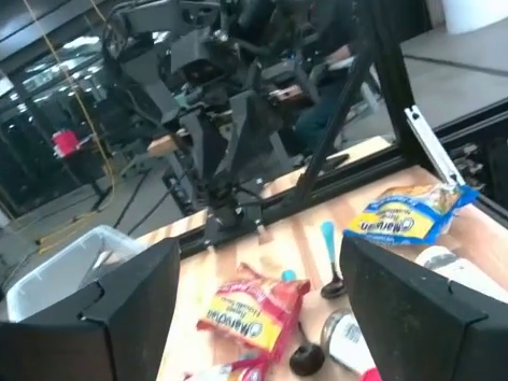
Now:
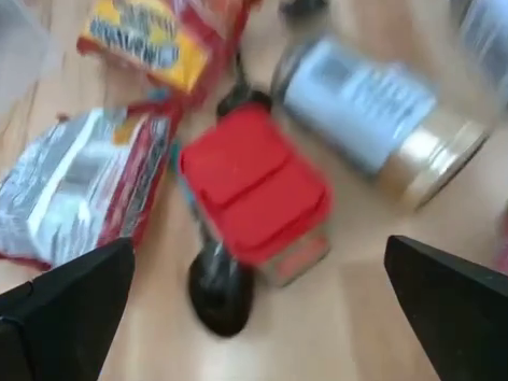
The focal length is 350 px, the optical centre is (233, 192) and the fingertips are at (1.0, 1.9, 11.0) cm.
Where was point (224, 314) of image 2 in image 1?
out of view
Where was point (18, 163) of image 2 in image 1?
out of view
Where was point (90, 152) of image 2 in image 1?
out of view
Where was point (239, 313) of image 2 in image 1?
out of view
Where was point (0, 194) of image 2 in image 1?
out of view
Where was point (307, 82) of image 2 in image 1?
[341, 339]
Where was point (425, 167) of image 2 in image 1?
out of view
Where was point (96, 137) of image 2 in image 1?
out of view
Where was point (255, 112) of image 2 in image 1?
[315, 360]
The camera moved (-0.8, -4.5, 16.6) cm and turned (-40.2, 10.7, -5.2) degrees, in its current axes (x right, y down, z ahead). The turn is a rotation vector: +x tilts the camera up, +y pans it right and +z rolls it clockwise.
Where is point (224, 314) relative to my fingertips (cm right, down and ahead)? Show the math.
Match in image 1: out of view, so can't triangulate
Estimated depth ≈ 18.8 cm
Right of the camera = (x − centre x) × depth / focal length = (224 − 233) × 18.8 / 350 = -0.5 cm
Down from the camera = (y − centre y) × depth / focal length = (314 − 192) × 18.8 / 350 = 6.6 cm
Offset = (right, down, depth) − fingertips = (-0.5, 6.6, 18.8) − (1.0, 1.9, 11.0) = (-1.5, 4.7, 7.8) cm
If I closed now, would that point be between the fingertips? no
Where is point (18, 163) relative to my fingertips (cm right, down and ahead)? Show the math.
Match in image 1: out of view, so can't triangulate
Estimated depth ≈ 24.4 cm
Right of the camera = (x − centre x) × depth / focal length = (18 − 233) × 24.4 / 350 = -15.0 cm
Down from the camera = (y − centre y) × depth / focal length = (163 − 192) × 24.4 / 350 = -2.0 cm
Offset = (right, down, depth) − fingertips = (-15.0, -2.0, 24.4) − (1.0, 1.9, 11.0) = (-16.0, -3.9, 13.4) cm
If I closed now, would that point be between the fingertips? no
